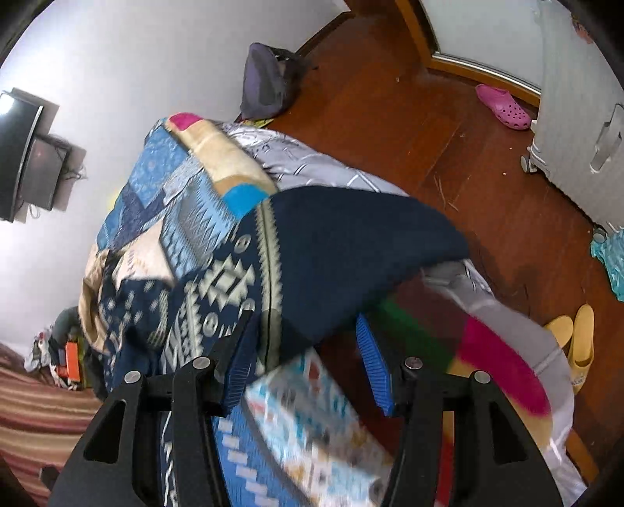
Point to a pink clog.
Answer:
[503,106]

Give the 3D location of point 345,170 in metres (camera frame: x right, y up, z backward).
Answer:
(0.068, 0.150, -0.380)

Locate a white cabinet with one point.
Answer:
(585, 117)

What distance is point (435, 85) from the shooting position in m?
0.674

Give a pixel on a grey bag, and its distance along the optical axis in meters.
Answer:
(268, 78), 0.987 meters

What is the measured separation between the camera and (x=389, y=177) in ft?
2.413

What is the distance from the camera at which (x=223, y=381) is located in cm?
6.9

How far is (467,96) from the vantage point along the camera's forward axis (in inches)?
23.31

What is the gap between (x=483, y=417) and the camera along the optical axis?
0.043 meters

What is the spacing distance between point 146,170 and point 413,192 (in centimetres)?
82.1

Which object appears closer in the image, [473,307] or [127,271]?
[473,307]

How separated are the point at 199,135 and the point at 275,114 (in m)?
0.752

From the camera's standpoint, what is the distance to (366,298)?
124 mm

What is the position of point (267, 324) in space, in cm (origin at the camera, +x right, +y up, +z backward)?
(-2.0, -3.5, -12.7)

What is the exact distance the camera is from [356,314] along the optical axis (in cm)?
12.0

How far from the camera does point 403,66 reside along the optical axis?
30.55 inches

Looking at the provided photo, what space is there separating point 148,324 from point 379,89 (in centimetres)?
113.9

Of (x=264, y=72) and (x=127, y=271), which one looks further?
(x=264, y=72)

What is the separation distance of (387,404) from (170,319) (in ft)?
0.596

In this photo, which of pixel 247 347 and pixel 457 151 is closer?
pixel 247 347
